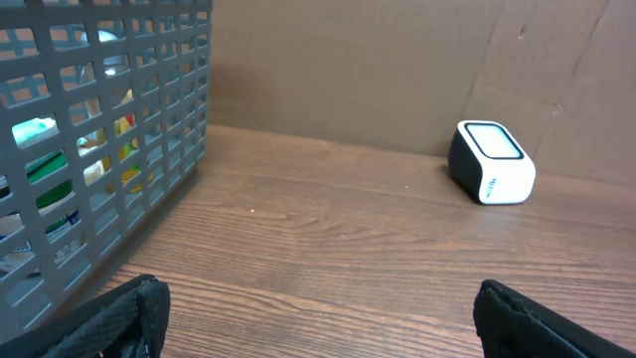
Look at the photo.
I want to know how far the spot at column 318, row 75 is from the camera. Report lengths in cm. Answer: 58.9 cm
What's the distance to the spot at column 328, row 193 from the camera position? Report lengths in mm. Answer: 465 mm
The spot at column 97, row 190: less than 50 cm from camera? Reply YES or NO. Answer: YES
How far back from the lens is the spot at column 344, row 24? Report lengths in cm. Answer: 54.2 cm
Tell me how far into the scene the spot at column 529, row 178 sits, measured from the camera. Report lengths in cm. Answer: 46.4 cm
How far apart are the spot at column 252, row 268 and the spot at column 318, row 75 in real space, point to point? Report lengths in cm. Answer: 39.1 cm
